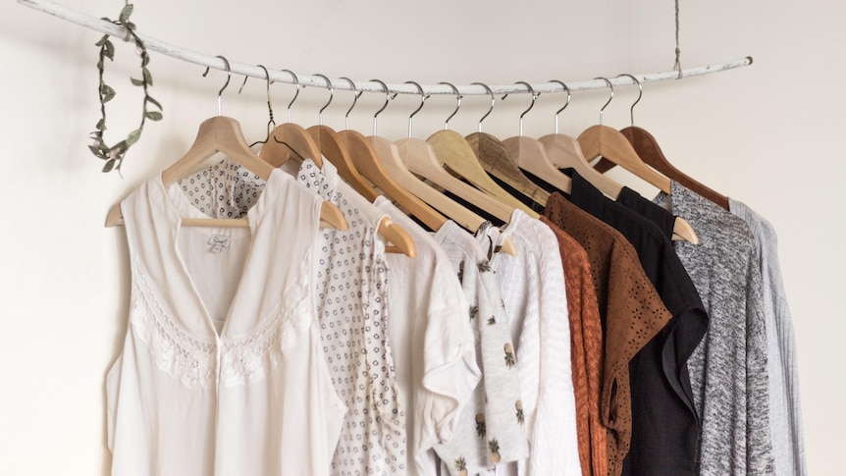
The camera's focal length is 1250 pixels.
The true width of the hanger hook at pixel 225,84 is 4 cm.
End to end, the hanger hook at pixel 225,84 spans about 10 cm.
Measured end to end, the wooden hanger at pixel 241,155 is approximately 39 cm.
